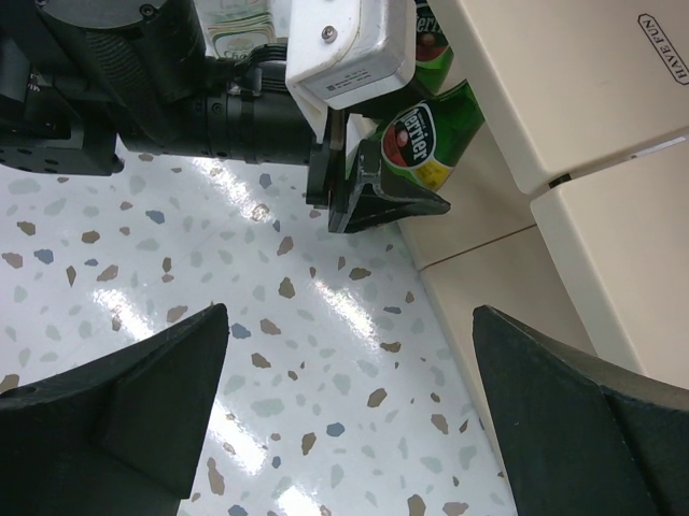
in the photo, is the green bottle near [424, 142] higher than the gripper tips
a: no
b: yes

b: yes

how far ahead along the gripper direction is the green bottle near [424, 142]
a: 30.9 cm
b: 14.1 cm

b: 14.1 cm

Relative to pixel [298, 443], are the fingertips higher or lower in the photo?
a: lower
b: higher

b: higher

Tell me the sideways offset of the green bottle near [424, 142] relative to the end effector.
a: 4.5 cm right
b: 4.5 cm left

a: 4.5 cm right

